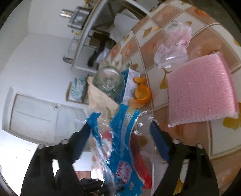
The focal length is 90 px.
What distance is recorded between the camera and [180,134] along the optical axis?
0.11 meters

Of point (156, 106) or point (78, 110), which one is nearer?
point (156, 106)

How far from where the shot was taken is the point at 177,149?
5.6cm

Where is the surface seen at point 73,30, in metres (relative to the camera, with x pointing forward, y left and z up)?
(1.005, 0.709, 1.076)

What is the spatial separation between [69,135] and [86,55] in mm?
1630

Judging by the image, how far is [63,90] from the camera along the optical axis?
1544mm

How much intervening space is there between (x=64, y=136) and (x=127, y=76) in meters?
1.80

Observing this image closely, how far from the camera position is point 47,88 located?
138.4cm

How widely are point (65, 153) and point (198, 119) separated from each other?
0.434 feet

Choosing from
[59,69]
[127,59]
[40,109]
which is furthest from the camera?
[59,69]

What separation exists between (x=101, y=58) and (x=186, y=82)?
131.2cm

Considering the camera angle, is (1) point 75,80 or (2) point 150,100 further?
(1) point 75,80

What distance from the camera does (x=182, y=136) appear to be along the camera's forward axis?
10.1cm

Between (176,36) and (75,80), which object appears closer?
(176,36)

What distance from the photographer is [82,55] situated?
64.99 inches

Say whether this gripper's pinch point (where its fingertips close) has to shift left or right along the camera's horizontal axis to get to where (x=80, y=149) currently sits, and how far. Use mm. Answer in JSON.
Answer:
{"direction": "left", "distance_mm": 37}

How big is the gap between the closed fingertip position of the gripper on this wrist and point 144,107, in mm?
77

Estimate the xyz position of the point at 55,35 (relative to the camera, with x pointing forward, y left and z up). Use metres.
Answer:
(1.594, 1.720, 1.724)

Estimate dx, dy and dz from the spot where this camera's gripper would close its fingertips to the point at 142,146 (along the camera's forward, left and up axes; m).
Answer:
(0.030, -0.044, -0.054)

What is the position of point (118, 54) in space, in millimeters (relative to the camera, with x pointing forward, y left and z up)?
(367, 2, 195)

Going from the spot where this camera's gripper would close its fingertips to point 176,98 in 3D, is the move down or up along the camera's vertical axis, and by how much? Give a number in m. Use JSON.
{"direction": "up", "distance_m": 0.037}

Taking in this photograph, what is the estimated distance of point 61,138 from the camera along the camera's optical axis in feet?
4.61

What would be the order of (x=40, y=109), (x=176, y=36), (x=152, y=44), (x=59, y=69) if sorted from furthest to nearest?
(x=59, y=69)
(x=40, y=109)
(x=152, y=44)
(x=176, y=36)

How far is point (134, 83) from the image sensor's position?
0.710ft

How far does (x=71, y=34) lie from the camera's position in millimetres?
1725

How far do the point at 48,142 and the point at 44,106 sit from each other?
0.71 m
